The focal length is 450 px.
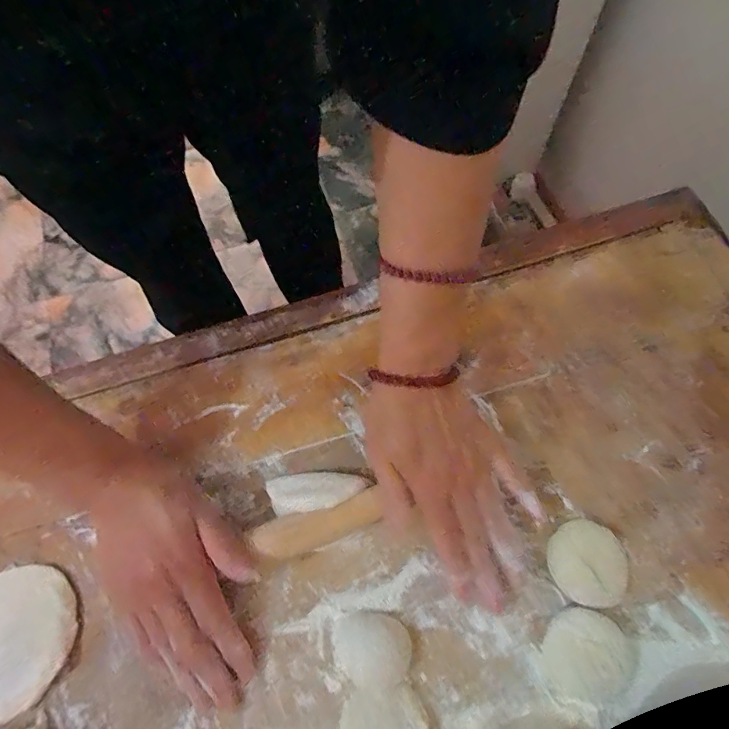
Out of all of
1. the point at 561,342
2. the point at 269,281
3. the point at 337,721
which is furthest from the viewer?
the point at 269,281

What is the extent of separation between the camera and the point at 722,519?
34.5 cm

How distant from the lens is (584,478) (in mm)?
360

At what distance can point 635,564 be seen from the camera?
0.333 m

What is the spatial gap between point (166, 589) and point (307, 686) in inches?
4.76

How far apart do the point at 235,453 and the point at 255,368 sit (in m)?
0.078

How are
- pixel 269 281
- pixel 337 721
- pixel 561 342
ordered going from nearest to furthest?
pixel 337 721 < pixel 561 342 < pixel 269 281

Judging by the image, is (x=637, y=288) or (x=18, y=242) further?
(x=18, y=242)

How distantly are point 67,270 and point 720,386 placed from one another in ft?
4.517

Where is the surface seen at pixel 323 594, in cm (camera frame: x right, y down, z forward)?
(-3.1, 17.4, 33.9)

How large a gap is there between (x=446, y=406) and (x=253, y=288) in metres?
0.951

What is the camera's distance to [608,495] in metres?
0.354

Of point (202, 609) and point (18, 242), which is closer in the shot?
point (202, 609)

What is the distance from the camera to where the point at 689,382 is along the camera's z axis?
0.389m

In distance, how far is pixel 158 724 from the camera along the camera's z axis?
0.311 metres

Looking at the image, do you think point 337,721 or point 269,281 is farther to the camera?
point 269,281

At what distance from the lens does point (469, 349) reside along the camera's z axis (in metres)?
0.402

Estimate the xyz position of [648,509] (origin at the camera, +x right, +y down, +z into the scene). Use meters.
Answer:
(0.221, 0.113, 0.350)

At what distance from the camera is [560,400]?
0.388m

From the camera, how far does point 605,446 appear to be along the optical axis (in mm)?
370

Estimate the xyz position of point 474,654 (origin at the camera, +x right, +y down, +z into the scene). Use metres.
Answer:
(0.078, 0.206, 0.319)

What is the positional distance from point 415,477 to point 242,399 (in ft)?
0.572

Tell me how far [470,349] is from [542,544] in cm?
16.8
